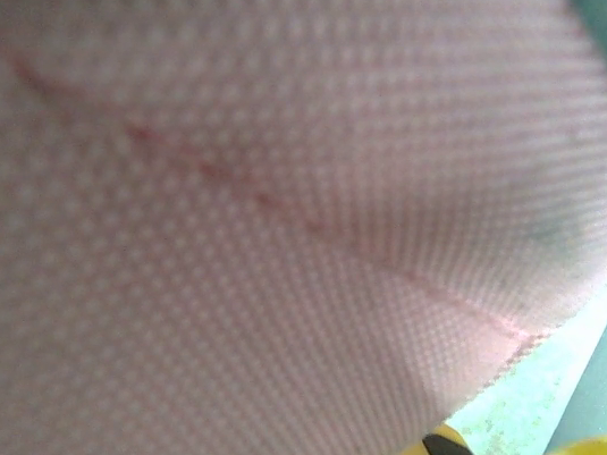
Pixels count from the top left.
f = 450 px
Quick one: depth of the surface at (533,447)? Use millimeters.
488 mm
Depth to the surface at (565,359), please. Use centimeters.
45.7 cm
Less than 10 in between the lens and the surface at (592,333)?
no
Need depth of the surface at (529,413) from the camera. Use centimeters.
43.9 cm
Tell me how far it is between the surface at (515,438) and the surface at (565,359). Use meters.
0.093 m
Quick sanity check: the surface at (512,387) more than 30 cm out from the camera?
yes
